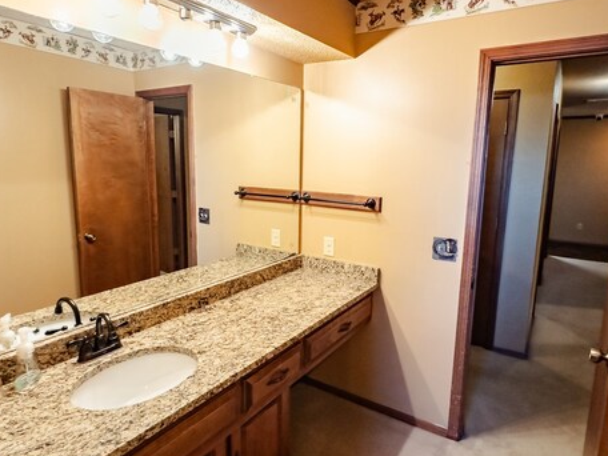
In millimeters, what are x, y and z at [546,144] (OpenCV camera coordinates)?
(1684, -574, 3267)

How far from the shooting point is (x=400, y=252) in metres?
2.46

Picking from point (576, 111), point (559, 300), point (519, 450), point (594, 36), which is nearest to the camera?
point (594, 36)

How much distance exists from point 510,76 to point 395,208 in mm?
1593

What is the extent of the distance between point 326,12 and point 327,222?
1.11m

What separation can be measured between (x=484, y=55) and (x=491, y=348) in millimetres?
2379

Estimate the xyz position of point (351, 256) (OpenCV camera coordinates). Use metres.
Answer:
(0.27, 0.18, 2.61)

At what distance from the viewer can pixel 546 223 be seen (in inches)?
202

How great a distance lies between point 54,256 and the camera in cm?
144

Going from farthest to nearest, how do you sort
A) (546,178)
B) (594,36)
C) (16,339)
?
1. (546,178)
2. (594,36)
3. (16,339)

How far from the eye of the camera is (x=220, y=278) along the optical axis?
218 centimetres

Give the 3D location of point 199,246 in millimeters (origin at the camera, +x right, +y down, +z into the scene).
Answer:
(-541, 94, 2162)

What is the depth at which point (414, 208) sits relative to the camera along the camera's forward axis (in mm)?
2396

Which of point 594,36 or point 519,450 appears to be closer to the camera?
point 594,36

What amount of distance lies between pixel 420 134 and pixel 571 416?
196cm

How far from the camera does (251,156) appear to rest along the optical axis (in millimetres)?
2461

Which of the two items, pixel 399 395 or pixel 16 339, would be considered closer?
pixel 16 339

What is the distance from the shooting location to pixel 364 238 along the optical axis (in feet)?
8.38

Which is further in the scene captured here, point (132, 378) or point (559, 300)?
point (559, 300)

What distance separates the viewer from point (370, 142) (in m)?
2.46

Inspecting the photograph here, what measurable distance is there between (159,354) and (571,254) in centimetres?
779

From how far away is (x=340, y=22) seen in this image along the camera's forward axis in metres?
2.28

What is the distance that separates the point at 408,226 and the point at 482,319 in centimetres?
166
